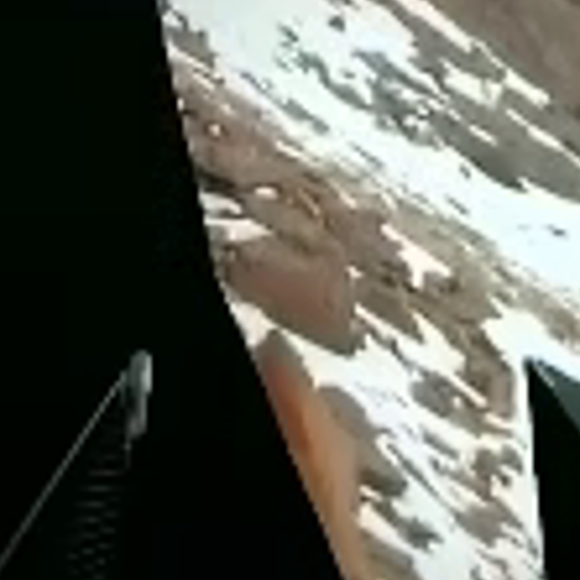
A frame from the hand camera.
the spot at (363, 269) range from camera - 35.7 cm
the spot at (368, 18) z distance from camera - 35.8 cm
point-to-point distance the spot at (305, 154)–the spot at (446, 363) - 7.6 cm
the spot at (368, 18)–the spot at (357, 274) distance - 7.7 cm
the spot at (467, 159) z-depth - 35.2 cm
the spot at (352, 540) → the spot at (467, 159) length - 11.8 cm
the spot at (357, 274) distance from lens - 35.7 cm
